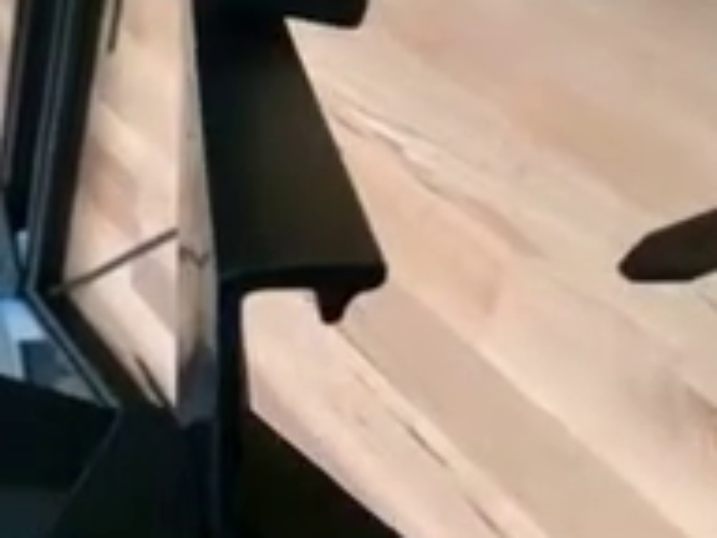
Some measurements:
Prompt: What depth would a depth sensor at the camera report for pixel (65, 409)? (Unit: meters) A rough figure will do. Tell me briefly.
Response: Maybe 0.16 meters.

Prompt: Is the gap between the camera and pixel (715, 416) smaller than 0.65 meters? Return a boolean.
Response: True

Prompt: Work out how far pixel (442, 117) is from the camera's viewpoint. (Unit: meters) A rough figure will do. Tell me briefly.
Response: Roughly 0.48 meters.

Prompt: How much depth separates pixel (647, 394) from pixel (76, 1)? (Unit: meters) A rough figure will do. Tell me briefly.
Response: Just about 0.24 meters.

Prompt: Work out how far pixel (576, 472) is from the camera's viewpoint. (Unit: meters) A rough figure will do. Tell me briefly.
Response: 0.46 meters from the camera.

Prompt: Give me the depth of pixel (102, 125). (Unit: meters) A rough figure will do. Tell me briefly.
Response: Looks like 0.69 meters.

